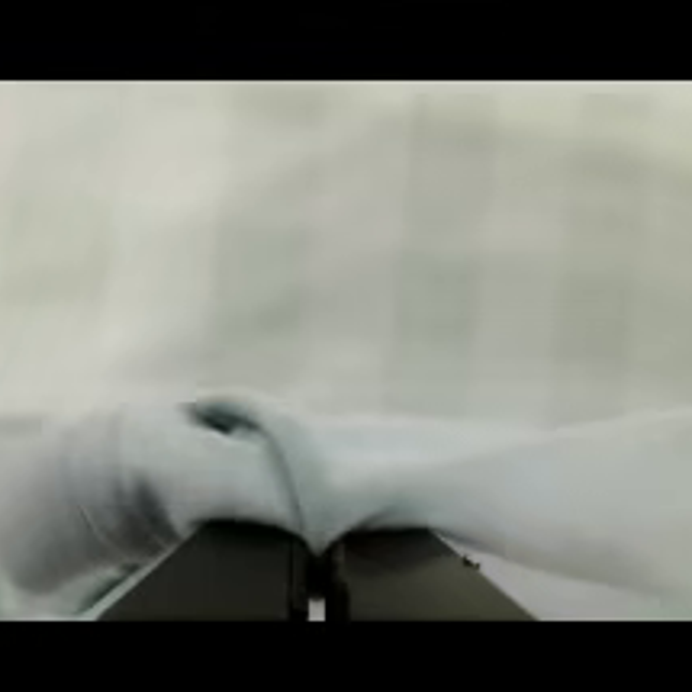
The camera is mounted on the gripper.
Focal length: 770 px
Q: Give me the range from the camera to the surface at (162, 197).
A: 30.0 centimetres
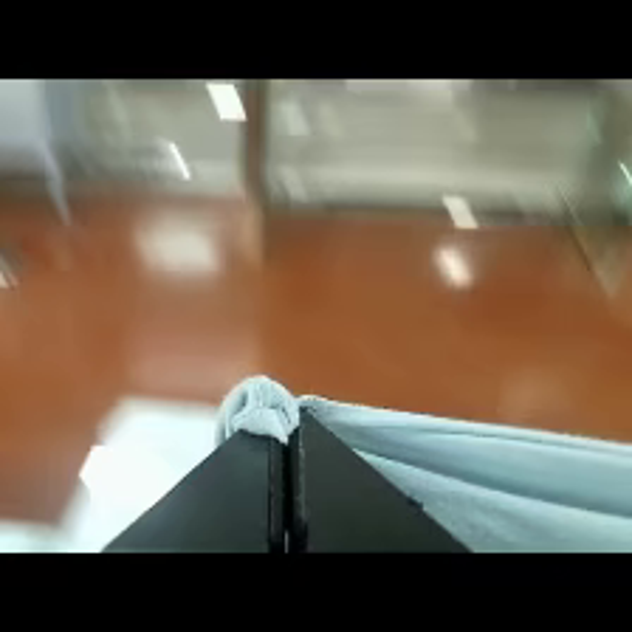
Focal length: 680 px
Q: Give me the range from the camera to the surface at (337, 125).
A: 93.1 centimetres
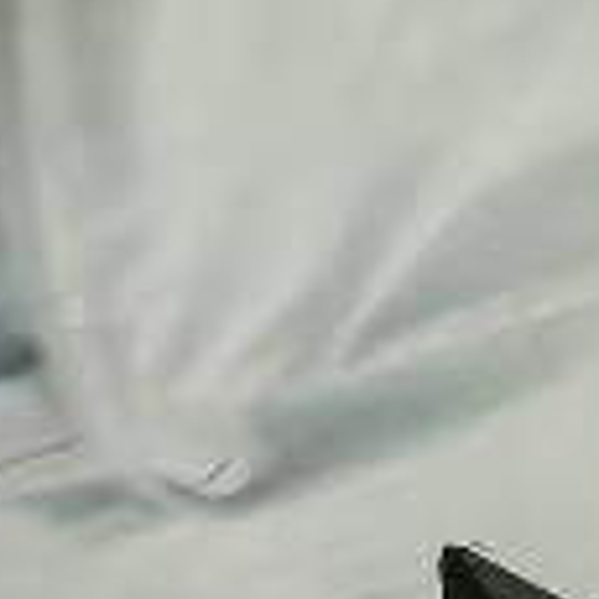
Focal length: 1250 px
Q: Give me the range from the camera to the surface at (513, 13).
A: 22.4 centimetres
